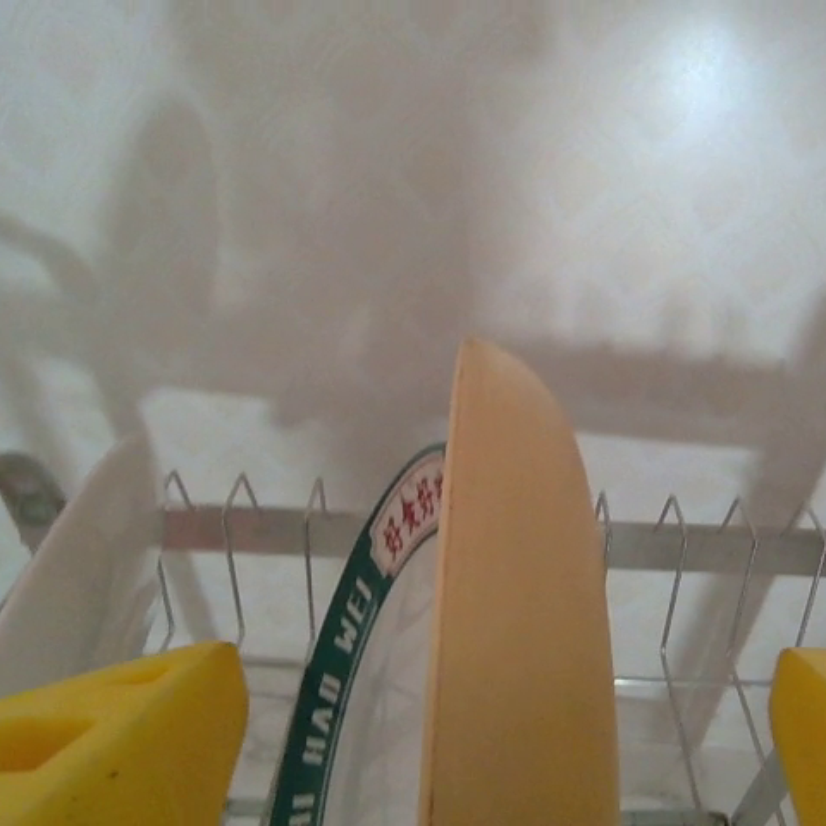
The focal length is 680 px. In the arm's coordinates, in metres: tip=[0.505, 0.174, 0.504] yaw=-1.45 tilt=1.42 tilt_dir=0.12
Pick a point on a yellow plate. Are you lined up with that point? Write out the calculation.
Yellow plate: pixel (513, 603)
Going straight down, the gripper lands at: (508, 680)
Gap right in the picture ≈ 0.000 m
Gap up in the picture ≈ 0.003 m
Picture right, in the arm's axes = (cos(yaw), sin(yaw)) = (cos(-1.45), sin(-1.45)) = (0.121, -0.993)
Picture up, in the arm's axes = (-sin(yaw), cos(yaw)) = (0.993, 0.121)
Move = gap right * picture right + gap up * picture up = 0.000 * (0.121, -0.993) + 0.003 * (0.993, 0.121) = (0.003, 0.000) m
New position = tip + move = (0.505, 0.174) + (0.003, 0.000) = (0.508, 0.174) m
Length of the move = sqrt(0.003^2 + 0.000^2) = 0.003 m
Lined up (within 0.02 m)? 0.003 < 0.02, so yes
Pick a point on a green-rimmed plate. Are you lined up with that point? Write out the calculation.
Green-rimmed plate: pixel (358, 637)
Going straight down, the gripper lands at: (508, 680)
Gap right in the picture ≈ -0.049 m
Gap up in the picture ≈ 0.108 m
Picture right, in the arm's axes = (cos(yaw), sin(yaw)) = (cos(-1.45), sin(-1.45)) = (0.121, -0.993)
Picture up, in the arm's axes = (-sin(yaw), cos(yaw)) = (0.993, 0.121)
Move = gap right * picture right + gap up * picture up = -0.049 * (0.121, -0.993) + 0.108 * (0.993, 0.121) = (0.101, 0.062) m
New position = tip + move = (0.505, 0.174) + (0.101, 0.062) = (0.606, 0.236) m
Length of the move = sqrt(0.101^2 + 0.062^2) = 0.119 m
Lined up (within 0.02 m)? 0.119 >= 0.02, so no
